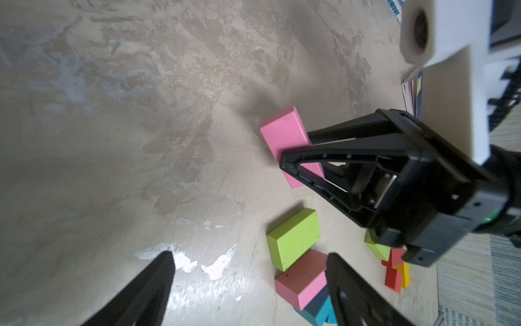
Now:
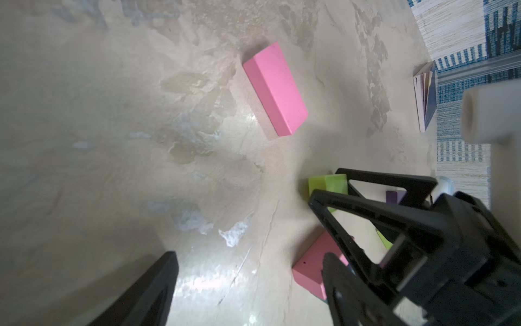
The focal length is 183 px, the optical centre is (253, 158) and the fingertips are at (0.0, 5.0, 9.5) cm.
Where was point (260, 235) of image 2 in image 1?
[243, 265]
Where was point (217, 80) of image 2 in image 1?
[195, 133]
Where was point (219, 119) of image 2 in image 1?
[198, 167]
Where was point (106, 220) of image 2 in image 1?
[100, 273]
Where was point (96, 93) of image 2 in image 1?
[87, 168]
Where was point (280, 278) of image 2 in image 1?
[265, 301]
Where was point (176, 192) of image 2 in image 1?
[161, 239]
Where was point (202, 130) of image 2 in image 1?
[182, 180]
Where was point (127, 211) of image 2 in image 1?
[118, 262]
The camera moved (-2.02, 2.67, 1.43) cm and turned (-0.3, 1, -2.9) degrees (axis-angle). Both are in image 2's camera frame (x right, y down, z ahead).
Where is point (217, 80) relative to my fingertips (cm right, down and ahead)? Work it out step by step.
Match in image 1: (195, 133)
Lens distortion: small
Corrected for the turn = (195, 133) rotated by (0.3, -1, 2.9) degrees = (193, 129)
Shift in y = 129 - 80 = 49 px
Pixels from centre = 129 - 158 = -29 px
Depth = (focal length × move down - pixels from centre × move ahead) / shift = (183 × 2.67 - (-29) × 1.43) / 49 = (488.61 - (-41.47)) / 49 = 530.08 / 49 = 10.8 cm
Right of the camera ≈ -2.1 cm
Down from the camera ≈ -4.4 cm
Offset = (right, down, depth) - fingertips = (-2.1, -4.4, 10.8) - (0.0, 5.0, 9.5) = (-2.1, -9.4, 1.3) cm
Is that point where the fingertips would close? no
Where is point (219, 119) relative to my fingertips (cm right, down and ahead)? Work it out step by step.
Match in image 1: (198, 167)
Lens distortion: small
Corrected for the turn = (198, 167) rotated by (0.3, -1, 2.9) degrees = (194, 163)
Shift in y = 163 - 119 = 44 px
Pixels from centre = 163 - 158 = 5 px
Depth = (focal length × move down - pixels from centre × move ahead) / shift = (183 × 2.67 - 5 × 1.43) / 44 = (488.61 - 7.15) / 44 = 481.46 / 44 = 10.9 cm
Right of the camera = (x - centre x) × depth / focal length = (219 - 253) × 10.9 / 183 = -2.0 cm
Down from the camera = (y - centre y) × depth / focal length = (119 - 158) × 10.9 / 183 = -2.3 cm
Offset = (right, down, depth) - fingertips = (-2.0, -2.3, 10.9) - (0.0, 5.0, 9.5) = (-2.0, -7.3, 1.4) cm
Is that point where the fingertips would close? no
